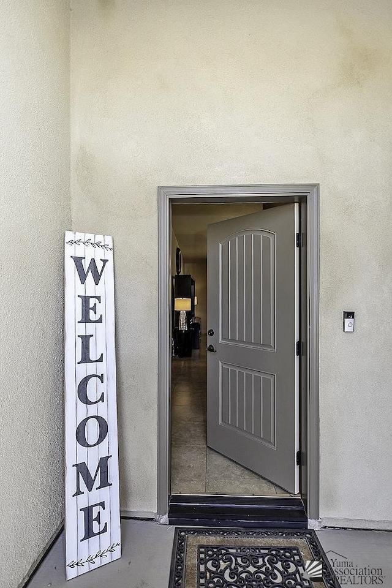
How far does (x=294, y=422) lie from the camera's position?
2529 millimetres

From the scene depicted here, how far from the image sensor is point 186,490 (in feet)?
8.69

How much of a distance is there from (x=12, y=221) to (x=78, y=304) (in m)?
0.55

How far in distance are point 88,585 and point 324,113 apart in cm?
294

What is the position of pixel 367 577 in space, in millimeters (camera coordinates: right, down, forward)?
(869, 1441, 1866)

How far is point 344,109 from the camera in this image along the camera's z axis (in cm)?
230

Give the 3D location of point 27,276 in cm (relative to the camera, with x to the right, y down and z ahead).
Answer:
(-86, -9, 187)

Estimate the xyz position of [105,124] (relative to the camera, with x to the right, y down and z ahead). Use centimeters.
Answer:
(-59, -111, 240)

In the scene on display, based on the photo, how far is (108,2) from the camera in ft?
7.88

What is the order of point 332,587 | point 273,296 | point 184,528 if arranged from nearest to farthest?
point 332,587 < point 184,528 < point 273,296

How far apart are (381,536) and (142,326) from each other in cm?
192

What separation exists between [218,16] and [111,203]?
138 cm

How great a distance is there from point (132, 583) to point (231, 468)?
1306 mm

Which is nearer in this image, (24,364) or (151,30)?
(24,364)

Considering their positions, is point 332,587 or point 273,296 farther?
point 273,296

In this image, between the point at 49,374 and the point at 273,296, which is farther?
the point at 273,296

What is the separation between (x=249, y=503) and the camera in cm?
244

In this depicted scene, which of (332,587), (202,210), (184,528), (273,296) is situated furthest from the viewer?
(202,210)

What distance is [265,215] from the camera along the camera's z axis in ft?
9.11

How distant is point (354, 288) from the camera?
7.52ft

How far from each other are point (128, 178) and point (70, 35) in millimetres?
1010

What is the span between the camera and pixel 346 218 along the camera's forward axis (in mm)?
2293

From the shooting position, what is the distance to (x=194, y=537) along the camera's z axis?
219 cm
